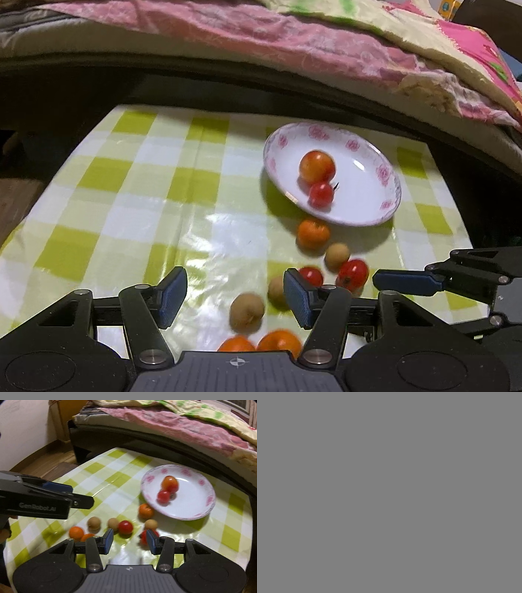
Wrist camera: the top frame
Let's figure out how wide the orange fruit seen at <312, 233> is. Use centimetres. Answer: 3.3 centimetres
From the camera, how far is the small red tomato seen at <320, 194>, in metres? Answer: 0.299 metres
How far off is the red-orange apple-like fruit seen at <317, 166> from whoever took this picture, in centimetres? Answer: 30.6 centimetres
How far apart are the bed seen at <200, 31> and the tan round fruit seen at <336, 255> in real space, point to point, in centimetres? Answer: 32.8 centimetres
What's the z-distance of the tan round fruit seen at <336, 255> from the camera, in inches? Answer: 10.3 inches
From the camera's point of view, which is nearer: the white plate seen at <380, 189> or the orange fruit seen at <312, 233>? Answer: the orange fruit
